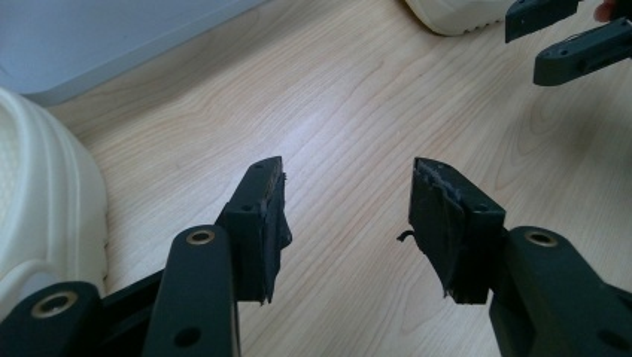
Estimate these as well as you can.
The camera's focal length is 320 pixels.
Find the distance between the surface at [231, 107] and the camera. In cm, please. around 20.7 centimeters
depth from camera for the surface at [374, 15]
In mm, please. around 276 millimeters
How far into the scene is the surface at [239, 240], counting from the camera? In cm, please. around 7.6 centimeters
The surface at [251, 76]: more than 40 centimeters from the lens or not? nope
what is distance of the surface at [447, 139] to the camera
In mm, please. around 243 millimeters
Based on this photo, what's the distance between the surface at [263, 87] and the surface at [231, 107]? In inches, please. around 1.1 inches
